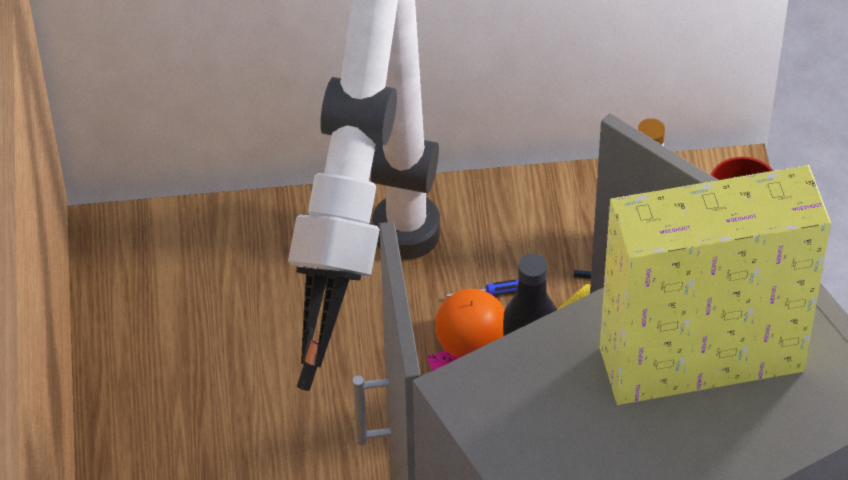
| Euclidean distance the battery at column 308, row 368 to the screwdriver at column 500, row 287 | 0.4 metres |
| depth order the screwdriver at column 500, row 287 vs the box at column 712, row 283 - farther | The screwdriver |
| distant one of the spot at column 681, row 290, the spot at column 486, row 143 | The spot at column 486, row 143 |
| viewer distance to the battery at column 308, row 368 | 2.7 metres |
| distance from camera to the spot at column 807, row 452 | 2.3 metres |
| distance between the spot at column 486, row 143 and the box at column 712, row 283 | 1.0 metres |
